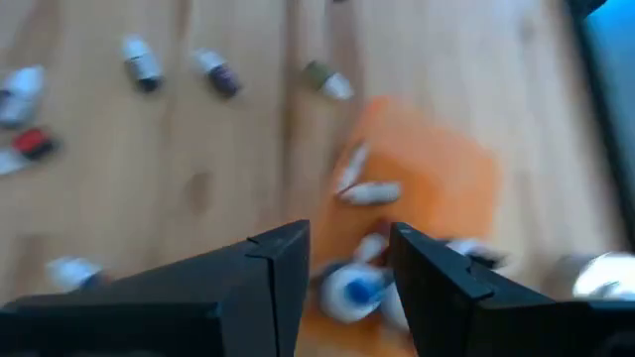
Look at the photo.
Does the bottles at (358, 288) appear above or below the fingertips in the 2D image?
Below.
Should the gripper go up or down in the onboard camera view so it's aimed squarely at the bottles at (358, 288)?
Down.
